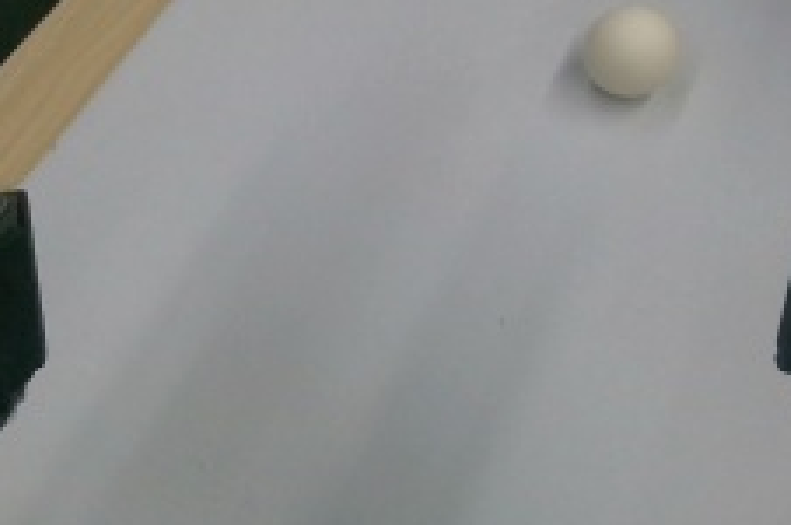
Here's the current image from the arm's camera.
How wide should I open the fingers to get around the white ball at pixel (631, 50) in millimeters? A rough figure will do. Digits only.
=> 39
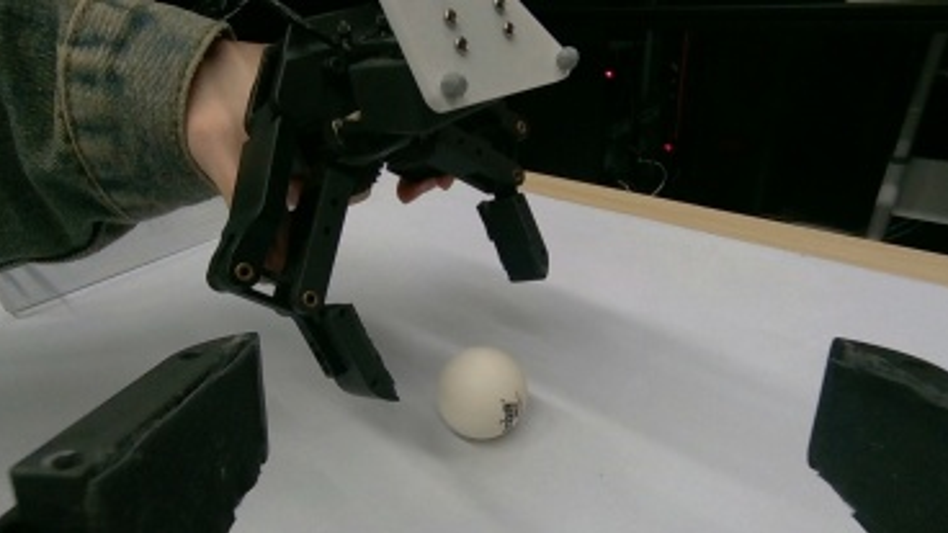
How wide should I open the fingers to get around the ball at pixel (485, 392) in millimeters? A rough figure will do. Digits only.
=> 37
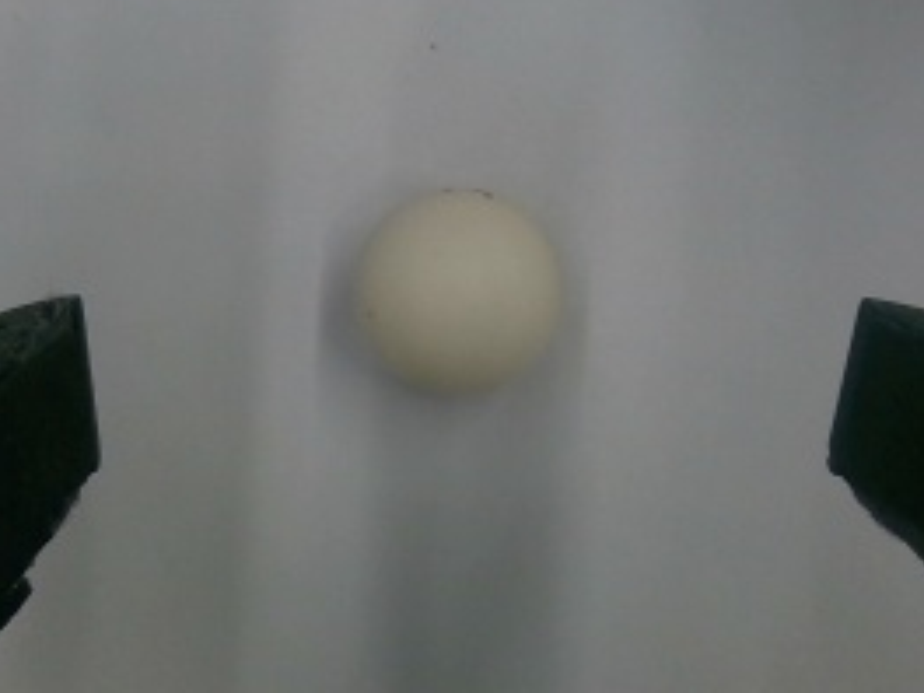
How wide should I open the fingers to get around the small cream-white plastic ball at pixel (460, 288) in millimeters? A rough figure will do. Digits only.
=> 40
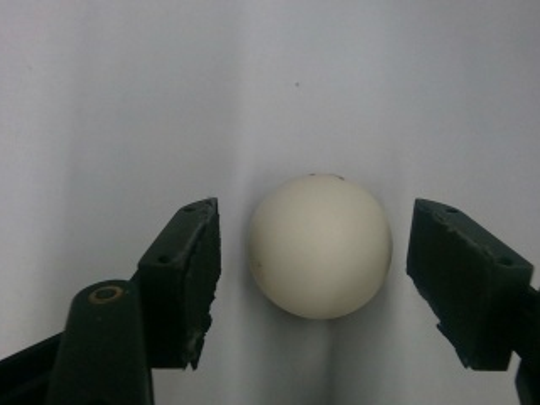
How wide should I open the fingers to get around the small white ball at pixel (319, 247) in millimeters? A rough figure will do. Digits only.
=> 37
